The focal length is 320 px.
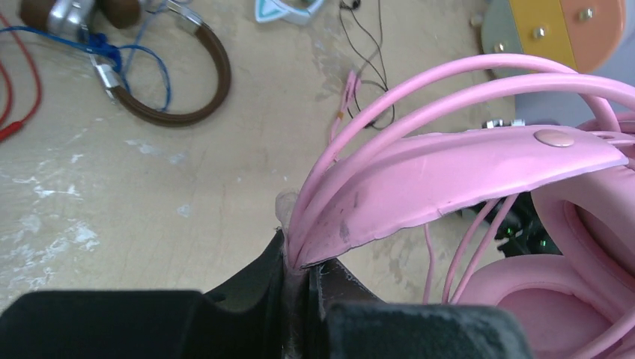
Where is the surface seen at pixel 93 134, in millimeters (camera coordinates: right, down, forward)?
(-273, -58, 380)

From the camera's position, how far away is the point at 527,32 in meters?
0.647

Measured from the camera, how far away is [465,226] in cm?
69.1

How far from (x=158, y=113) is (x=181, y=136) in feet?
0.157

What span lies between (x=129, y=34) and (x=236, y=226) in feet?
0.930

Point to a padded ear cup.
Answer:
[570,300]

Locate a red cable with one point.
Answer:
(40, 90)

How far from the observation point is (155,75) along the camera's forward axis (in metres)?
0.416

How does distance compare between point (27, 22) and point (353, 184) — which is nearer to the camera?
point (353, 184)

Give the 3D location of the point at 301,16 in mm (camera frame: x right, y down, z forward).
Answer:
(-32, -252, 486)

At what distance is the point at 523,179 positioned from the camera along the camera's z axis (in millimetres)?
93

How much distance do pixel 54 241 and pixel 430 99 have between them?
0.652 meters

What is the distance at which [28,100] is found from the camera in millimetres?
352

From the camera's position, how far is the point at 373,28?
23.73 inches

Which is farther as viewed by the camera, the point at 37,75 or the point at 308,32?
the point at 308,32

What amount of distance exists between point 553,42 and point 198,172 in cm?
69.7

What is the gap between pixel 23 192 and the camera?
34.6 centimetres

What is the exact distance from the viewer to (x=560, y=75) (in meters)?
0.093

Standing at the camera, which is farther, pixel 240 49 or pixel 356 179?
pixel 240 49
